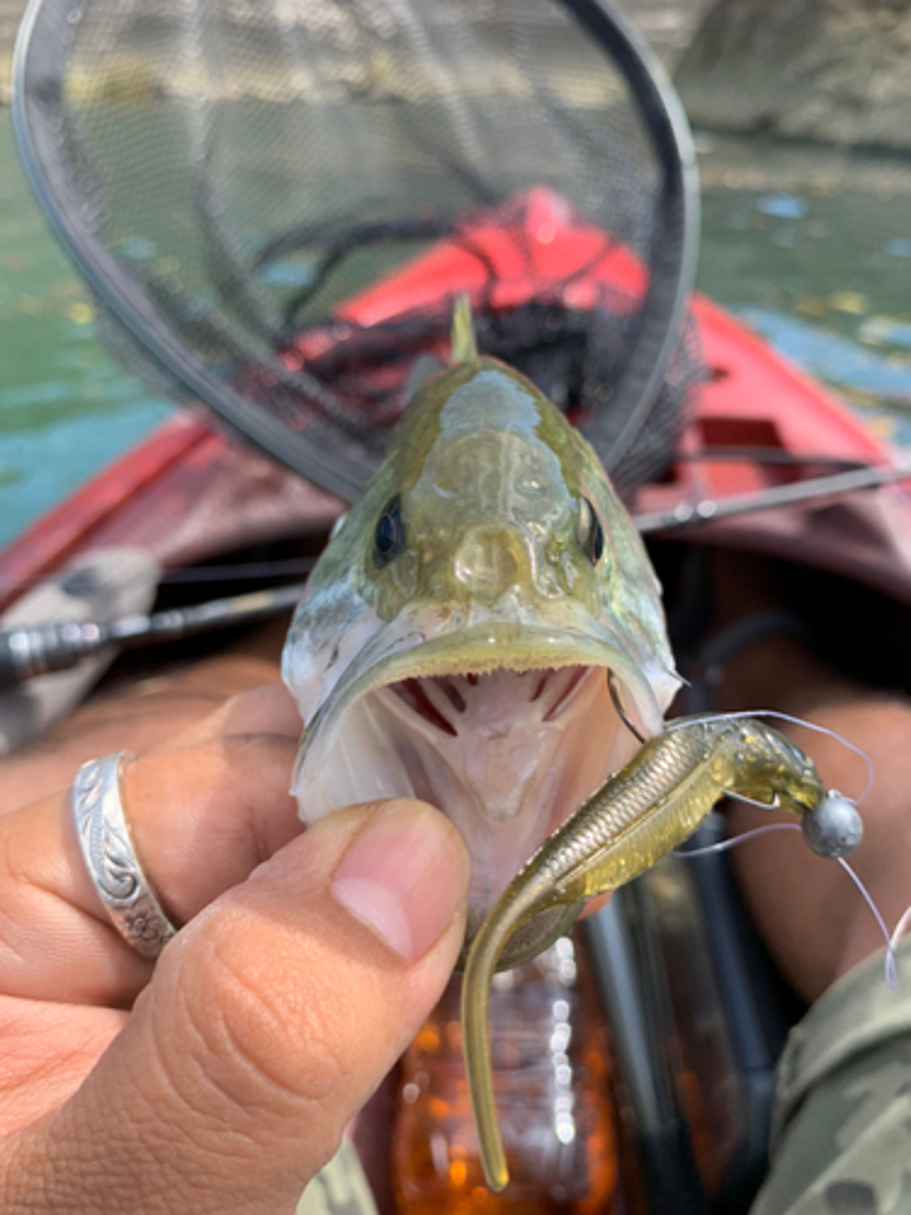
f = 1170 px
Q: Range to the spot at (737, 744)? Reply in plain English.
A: The camera sees the spot at (737, 744) at a depth of 12.6 cm.
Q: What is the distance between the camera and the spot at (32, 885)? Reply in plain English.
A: By my estimate, the spot at (32, 885) is 15.7 cm from the camera.
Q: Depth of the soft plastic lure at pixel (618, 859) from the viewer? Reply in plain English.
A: From where the picture was taken, the soft plastic lure at pixel (618, 859) is about 11.5 cm away.
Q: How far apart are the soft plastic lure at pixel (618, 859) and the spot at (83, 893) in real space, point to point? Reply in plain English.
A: The soft plastic lure at pixel (618, 859) and the spot at (83, 893) sit about 8.0 cm from each other.
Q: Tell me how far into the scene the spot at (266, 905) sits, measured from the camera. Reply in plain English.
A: From the viewpoint of this photo, the spot at (266, 905) is 12.6 cm away.
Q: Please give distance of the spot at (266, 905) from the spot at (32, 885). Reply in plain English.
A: The distance of the spot at (266, 905) from the spot at (32, 885) is about 4.8 cm.
